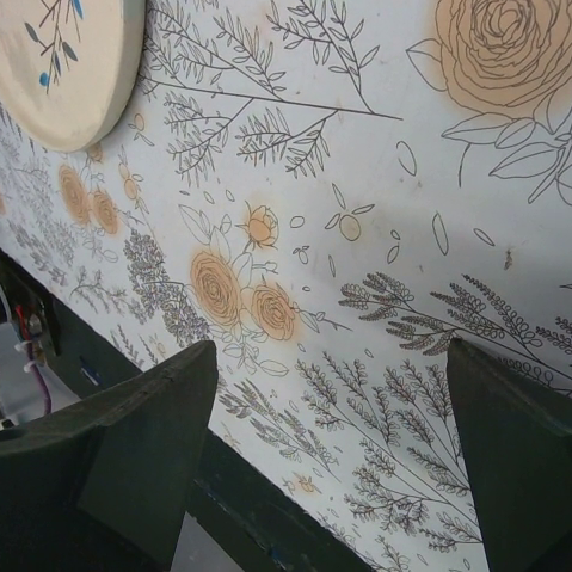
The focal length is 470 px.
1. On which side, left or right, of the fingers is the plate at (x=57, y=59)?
left
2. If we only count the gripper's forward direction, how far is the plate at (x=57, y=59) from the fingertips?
approx. 16.2 cm
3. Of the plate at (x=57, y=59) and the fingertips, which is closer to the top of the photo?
the plate at (x=57, y=59)
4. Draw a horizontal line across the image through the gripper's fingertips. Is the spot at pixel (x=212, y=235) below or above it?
above
